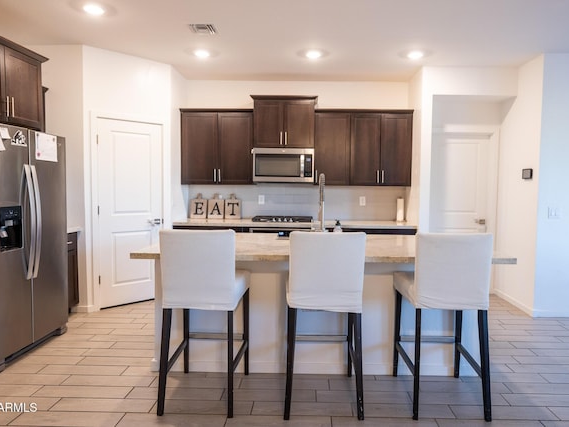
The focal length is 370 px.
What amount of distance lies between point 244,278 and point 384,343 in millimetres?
1080

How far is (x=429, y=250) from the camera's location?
6.78 feet

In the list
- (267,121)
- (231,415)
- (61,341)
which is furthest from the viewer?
(267,121)

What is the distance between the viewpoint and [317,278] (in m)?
2.09

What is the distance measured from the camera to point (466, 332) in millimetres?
2508

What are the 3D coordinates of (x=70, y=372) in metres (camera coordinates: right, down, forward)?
(-1.47, 1.09, 2.58)

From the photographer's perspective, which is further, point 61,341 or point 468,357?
point 61,341

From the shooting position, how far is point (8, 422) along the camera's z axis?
6.63ft

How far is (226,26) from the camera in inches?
127

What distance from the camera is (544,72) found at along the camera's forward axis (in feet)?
12.2

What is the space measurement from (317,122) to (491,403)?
3.34 meters

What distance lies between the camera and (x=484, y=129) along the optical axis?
179 inches

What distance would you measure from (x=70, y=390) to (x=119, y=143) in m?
2.46

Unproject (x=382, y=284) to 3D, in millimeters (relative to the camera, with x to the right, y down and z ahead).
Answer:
(667, 483, 2546)

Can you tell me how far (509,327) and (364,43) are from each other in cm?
301

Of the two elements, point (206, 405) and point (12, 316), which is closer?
point (206, 405)

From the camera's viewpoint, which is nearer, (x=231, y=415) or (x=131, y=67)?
(x=231, y=415)

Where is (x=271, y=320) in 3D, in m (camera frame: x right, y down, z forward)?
(-0.09, 0.73, 2.56)

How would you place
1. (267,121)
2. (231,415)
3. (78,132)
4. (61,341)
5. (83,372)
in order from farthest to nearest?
(267,121) → (78,132) → (61,341) → (83,372) → (231,415)

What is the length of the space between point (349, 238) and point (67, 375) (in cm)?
212

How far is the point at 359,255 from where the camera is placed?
2.07 metres

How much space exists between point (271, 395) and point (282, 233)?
3.85ft

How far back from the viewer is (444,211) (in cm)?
472
